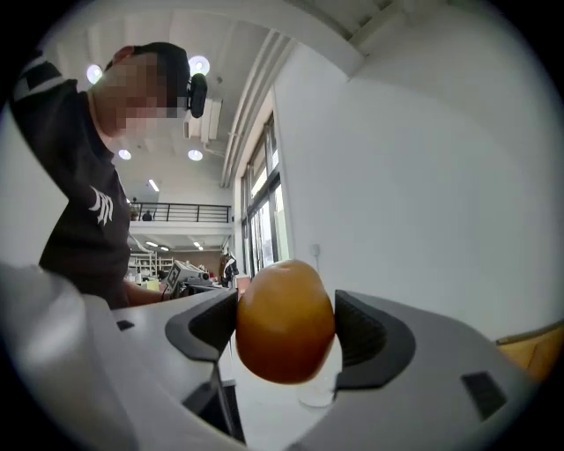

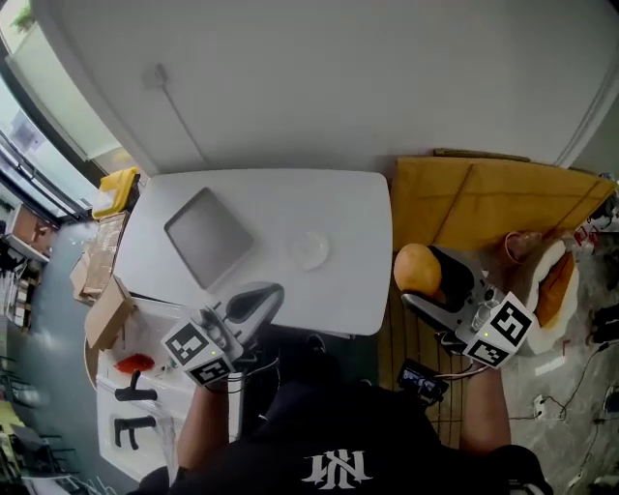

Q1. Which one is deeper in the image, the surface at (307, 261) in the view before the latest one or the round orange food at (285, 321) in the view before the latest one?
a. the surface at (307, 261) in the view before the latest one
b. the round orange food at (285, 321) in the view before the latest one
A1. a. the surface at (307, 261) in the view before the latest one

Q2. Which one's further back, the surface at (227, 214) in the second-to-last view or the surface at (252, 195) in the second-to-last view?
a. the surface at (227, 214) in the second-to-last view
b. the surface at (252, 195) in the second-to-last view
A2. a. the surface at (227, 214) in the second-to-last view

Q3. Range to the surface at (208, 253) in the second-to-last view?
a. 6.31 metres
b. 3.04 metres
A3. a. 6.31 metres

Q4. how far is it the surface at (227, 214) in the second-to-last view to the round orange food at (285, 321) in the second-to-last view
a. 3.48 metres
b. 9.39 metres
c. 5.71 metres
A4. c. 5.71 metres

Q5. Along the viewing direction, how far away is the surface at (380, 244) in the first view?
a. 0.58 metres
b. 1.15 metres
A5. a. 0.58 metres

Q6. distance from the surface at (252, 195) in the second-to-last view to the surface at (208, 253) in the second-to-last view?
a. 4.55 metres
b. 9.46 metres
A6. a. 4.55 metres

